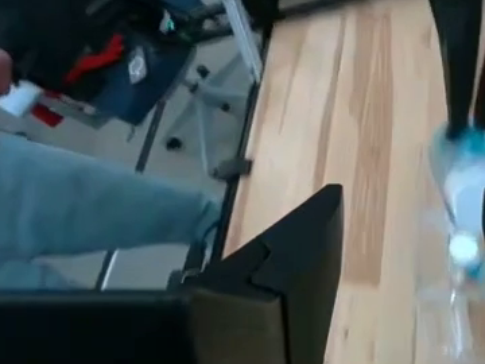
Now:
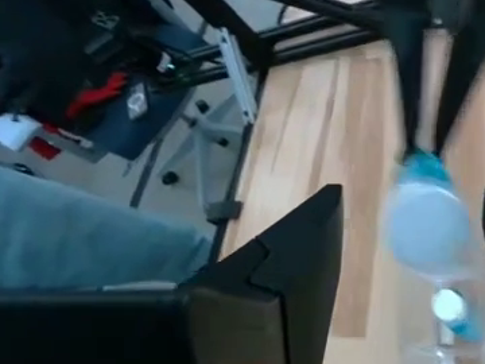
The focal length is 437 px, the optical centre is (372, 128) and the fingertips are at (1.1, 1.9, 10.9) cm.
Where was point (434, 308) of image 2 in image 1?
[451, 247]
